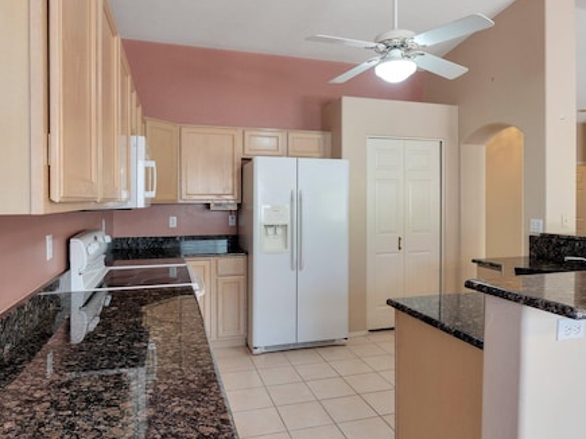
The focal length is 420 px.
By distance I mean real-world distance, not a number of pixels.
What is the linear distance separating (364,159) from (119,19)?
2.67 m

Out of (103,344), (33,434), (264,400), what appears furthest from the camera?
(264,400)

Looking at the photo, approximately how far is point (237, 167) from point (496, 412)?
10.9 ft

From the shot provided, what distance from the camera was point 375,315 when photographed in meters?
4.44

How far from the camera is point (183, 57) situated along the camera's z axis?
4308 mm

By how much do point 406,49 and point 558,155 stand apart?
6.01ft

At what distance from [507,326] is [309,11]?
3.42 meters

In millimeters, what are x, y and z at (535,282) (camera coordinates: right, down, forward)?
(763, 196, 1301)

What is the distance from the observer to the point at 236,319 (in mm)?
4079

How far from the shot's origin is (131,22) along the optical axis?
12.6 ft

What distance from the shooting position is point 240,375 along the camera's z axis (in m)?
3.44

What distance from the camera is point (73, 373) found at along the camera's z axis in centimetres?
124

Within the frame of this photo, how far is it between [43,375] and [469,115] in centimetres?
430

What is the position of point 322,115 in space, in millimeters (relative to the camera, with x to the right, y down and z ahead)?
(342, -1198, 4728)

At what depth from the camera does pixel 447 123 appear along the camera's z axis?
4.51m

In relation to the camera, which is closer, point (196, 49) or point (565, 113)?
point (565, 113)

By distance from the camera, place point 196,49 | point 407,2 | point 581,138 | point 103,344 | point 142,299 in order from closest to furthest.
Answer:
point 103,344 < point 142,299 < point 407,2 < point 196,49 < point 581,138

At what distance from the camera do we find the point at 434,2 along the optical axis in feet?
12.0

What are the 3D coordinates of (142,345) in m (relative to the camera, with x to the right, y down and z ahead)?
(-0.53, 0.44, 1.49)

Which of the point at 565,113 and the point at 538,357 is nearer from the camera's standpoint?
the point at 538,357

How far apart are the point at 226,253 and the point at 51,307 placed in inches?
89.2

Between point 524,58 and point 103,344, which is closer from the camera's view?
point 103,344

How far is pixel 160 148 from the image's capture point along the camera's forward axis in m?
3.85
